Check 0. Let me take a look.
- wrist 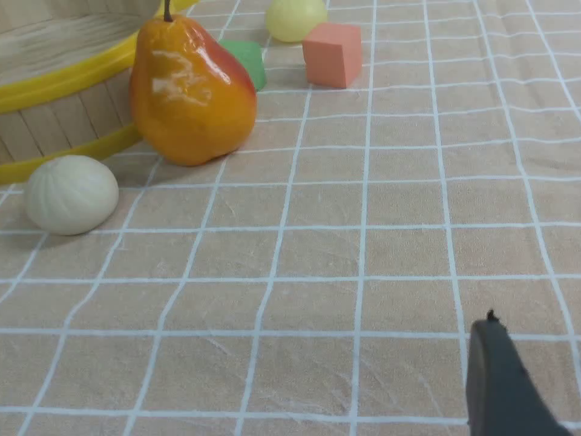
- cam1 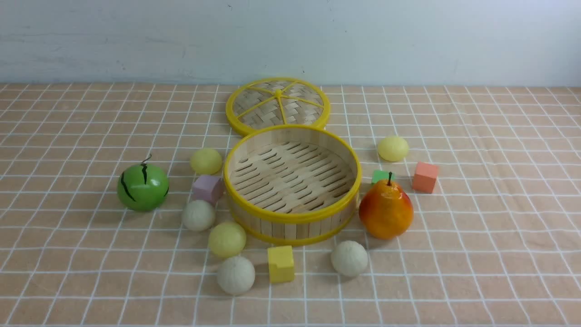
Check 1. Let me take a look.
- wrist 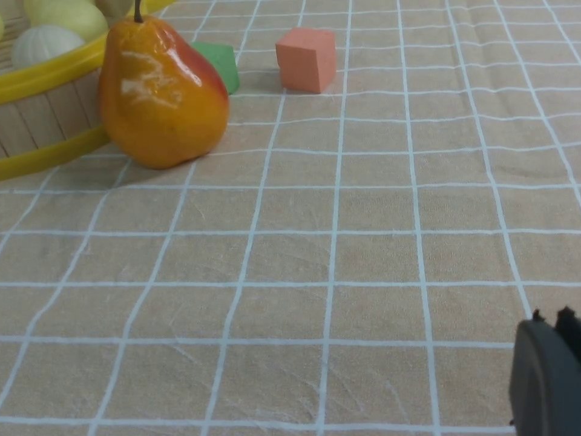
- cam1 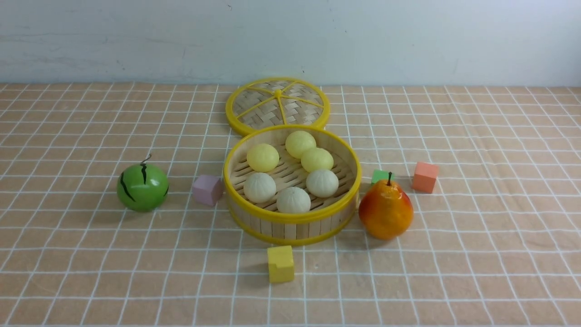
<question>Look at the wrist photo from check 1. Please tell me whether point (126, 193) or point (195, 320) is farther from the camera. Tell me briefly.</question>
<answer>Point (126, 193) is deeper.</answer>
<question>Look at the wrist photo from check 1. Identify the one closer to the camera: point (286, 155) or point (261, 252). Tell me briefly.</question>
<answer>The nearer one is point (261, 252).</answer>
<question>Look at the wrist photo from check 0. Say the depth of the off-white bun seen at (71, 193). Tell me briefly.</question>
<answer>33.8 centimeters, roughly.</answer>
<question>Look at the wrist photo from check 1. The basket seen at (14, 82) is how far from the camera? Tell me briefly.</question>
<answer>About 36.3 centimeters from the camera.</answer>
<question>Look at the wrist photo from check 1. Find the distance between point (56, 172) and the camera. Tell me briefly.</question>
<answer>About 39.8 centimeters.</answer>
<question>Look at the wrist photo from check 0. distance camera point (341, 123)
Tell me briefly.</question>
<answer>About 40.6 centimeters.</answer>
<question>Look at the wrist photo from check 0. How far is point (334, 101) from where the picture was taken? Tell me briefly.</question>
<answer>It's roughly 43.1 centimeters from the lens.</answer>
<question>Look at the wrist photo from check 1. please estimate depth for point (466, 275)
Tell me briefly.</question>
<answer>Depth: 28.5 centimeters.</answer>
